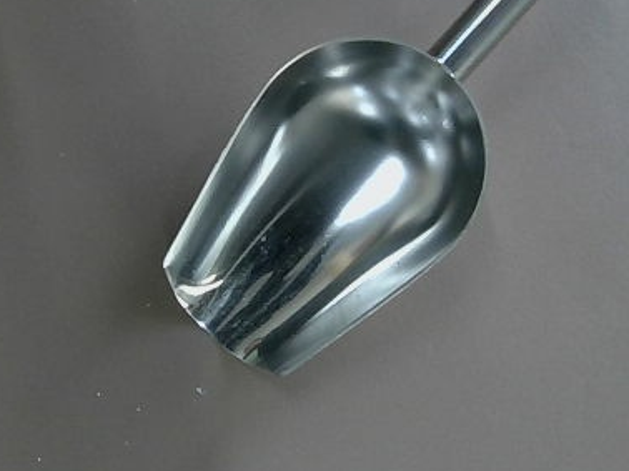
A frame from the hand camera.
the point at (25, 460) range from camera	334 mm
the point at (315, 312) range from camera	316 mm
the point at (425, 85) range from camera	298 mm
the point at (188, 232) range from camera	314 mm
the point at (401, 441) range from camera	333 mm
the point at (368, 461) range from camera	333 mm
